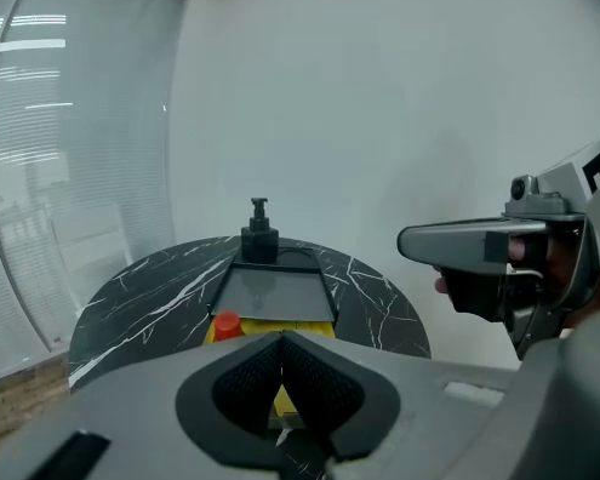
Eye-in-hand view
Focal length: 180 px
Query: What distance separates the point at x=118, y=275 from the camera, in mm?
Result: About 369 millimeters.
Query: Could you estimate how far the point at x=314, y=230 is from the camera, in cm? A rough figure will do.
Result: About 80 centimeters.
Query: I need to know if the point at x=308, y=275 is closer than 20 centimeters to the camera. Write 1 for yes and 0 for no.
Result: 0
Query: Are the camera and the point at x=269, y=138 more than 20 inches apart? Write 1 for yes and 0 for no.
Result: 1
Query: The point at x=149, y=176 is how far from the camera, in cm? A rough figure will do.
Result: Somewhere near 87 centimeters.
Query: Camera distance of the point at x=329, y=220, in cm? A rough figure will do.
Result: It's roughly 76 centimeters from the lens.
